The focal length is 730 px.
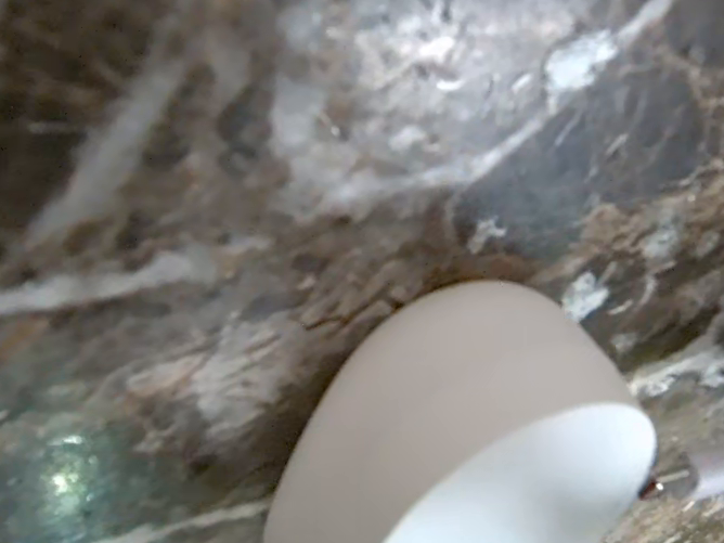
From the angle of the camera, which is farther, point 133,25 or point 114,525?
point 114,525

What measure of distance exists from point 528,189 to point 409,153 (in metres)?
0.018

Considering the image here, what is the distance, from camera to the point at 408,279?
90 millimetres

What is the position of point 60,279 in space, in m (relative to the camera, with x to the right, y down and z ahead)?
(-0.028, 0.000, 0.073)

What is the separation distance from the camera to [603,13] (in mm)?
76

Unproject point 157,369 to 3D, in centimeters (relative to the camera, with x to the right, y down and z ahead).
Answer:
(-2.2, 1.0, 8.4)

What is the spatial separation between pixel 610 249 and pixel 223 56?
6.3 centimetres

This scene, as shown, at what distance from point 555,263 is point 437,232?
0.072ft

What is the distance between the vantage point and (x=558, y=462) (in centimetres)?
8.4

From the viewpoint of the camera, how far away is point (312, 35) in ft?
0.217

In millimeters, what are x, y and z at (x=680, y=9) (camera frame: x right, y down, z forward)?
(37, -29, 79)

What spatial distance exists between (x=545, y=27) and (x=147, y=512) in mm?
73

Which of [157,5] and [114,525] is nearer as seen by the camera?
[157,5]

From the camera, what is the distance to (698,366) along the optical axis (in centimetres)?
13.5

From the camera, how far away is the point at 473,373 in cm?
8.1

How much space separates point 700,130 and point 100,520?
0.295ft

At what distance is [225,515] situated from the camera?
10.5 cm

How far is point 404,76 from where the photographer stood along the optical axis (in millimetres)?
72

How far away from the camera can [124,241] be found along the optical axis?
0.240 ft
